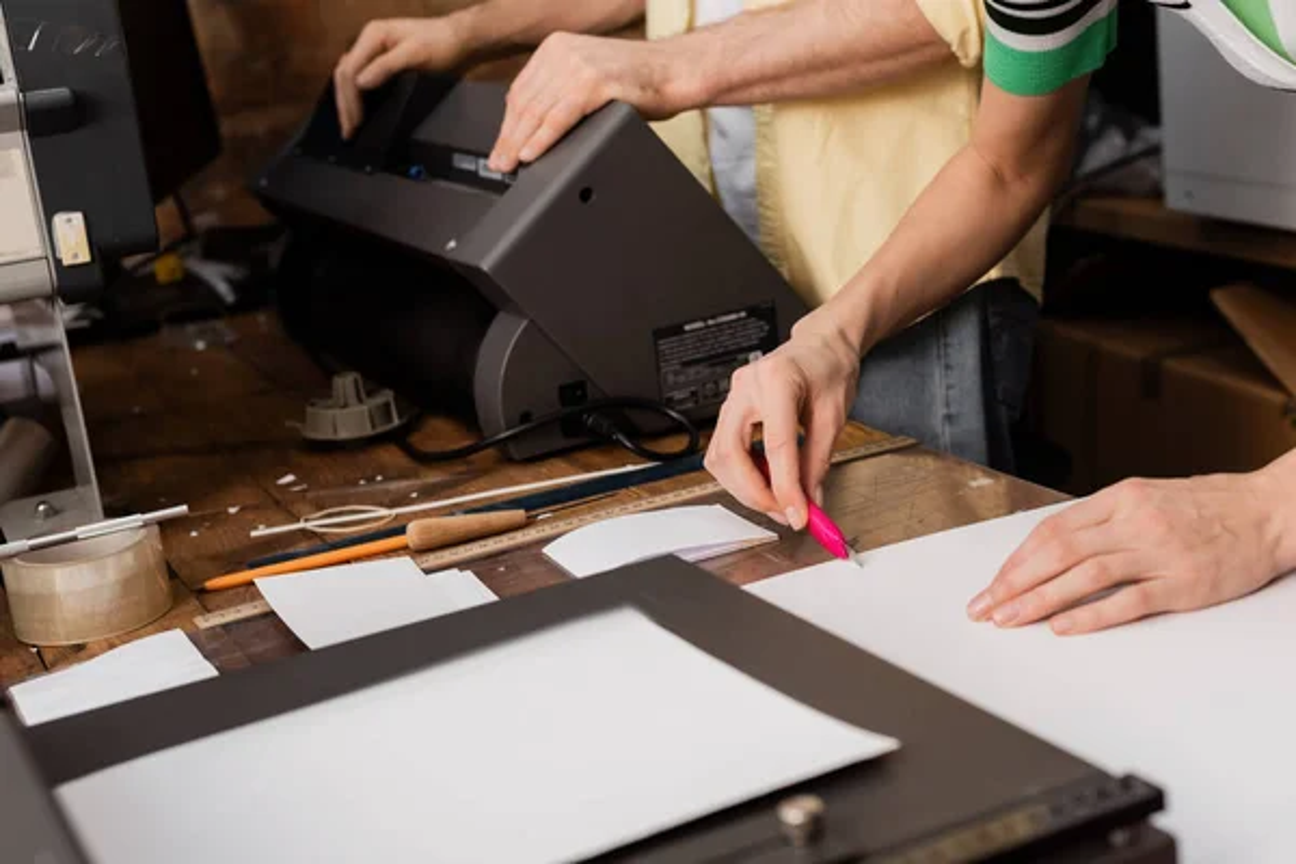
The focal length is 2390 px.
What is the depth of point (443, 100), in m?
1.925
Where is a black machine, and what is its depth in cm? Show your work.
Pixel: (517, 264)
Opposite edges: (262, 199), (789, 329)
Size in pixels = sqrt((789 - 262)^2 + (329 - 199)^2) = 543 px
Actual size: about 39.3 cm
Depth = focal length * actual size / size in pixels = 2390 * 39.3 / 543 = 173.0 cm
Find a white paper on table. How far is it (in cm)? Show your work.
Pixel: (368, 599)
Opposite edges: (271, 605), (489, 588)
Size in pixels = sqrt((489 - 271)^2 + (605 - 588)^2) = 219 px
Actual size: about 13.1 cm
Depth = focal length * actual size / size in pixels = 2390 * 13.1 / 219 = 143.0 cm
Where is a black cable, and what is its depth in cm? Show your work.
Pixel: (590, 422)
Opposite edges: (398, 446), (696, 426)
Size in pixels = sqrt((696 - 398)^2 + (446 - 426)^2) = 299 px
Actual size: about 21.3 cm
Depth = focal length * actual size / size in pixels = 2390 * 21.3 / 299 = 170.3 cm
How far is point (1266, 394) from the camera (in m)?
2.185
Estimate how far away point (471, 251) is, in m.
1.646
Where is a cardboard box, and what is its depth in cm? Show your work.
Pixel: (1156, 400)
Opposite edges: (1033, 385), (1292, 415)
Size in pixels = sqrt((1292 - 1033)^2 + (415 - 385)^2) = 261 px
Actual size: about 25.9 cm
Depth = focal length * actual size / size in pixels = 2390 * 25.9 / 261 = 237.2 cm
